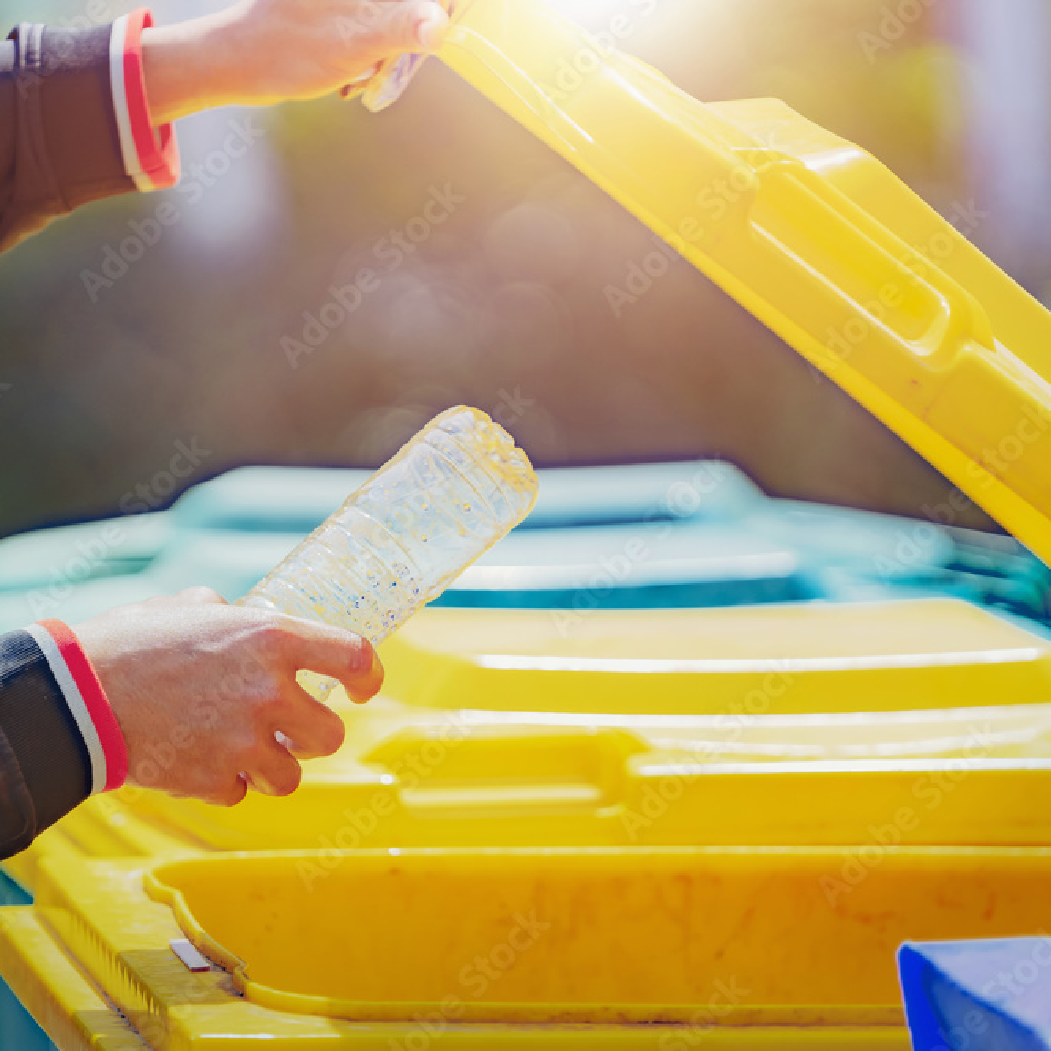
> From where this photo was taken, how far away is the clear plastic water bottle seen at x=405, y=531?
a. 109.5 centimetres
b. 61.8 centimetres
a
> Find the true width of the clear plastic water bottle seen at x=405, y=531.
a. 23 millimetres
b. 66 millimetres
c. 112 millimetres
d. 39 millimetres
b
